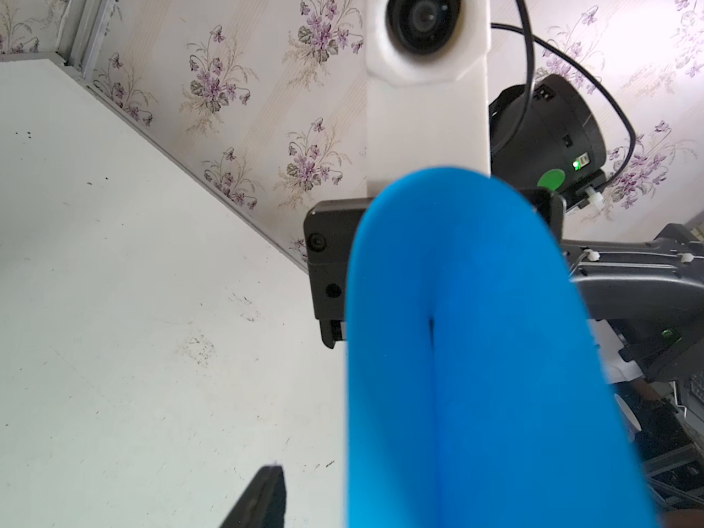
Okay, the spot at (700, 203) versus the spot at (49, 489): which one's closer to the camera?
A. the spot at (700, 203) B. the spot at (49, 489)
B
Does the gap between the lens and the spot at (676, 361) exceed 15cm?
A. Yes B. No
A
I need the actual distance from the spot at (247, 479) to the spot at (676, 361), not the on-screen one.
A. 21.0cm B. 44.6cm C. 94.5cm D. 9.9cm
B
How much distance separates the camera from the spot at (187, 352)?
A. 87.7cm B. 44.3cm
B
From the camera's point of view, how much farther is the spot at (234, 335) than the spot at (247, 479)?
A. 10.3cm B. 16.9cm
A
How far would I have to move to get from the spot at (700, 203) to the spot at (187, 352) in a straight line?
A. 42.0cm B. 19.8cm C. 190.2cm D. 89.4cm
D
